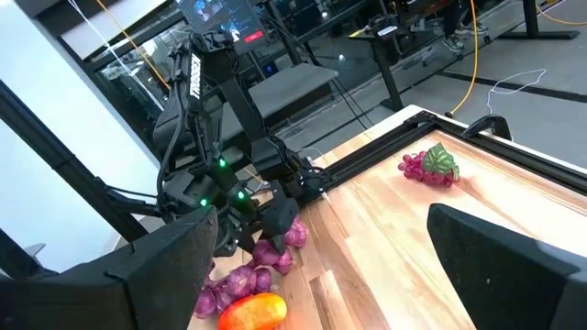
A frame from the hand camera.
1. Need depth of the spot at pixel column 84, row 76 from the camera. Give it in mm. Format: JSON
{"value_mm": 3133}
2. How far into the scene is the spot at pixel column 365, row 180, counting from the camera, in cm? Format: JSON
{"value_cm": 68}
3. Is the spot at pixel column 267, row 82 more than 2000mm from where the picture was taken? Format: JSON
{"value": false}
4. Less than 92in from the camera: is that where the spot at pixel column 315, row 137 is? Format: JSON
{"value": false}
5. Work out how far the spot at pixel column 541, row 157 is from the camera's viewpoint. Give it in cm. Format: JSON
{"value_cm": 46}
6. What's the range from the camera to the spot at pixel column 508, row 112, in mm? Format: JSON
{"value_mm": 2050}
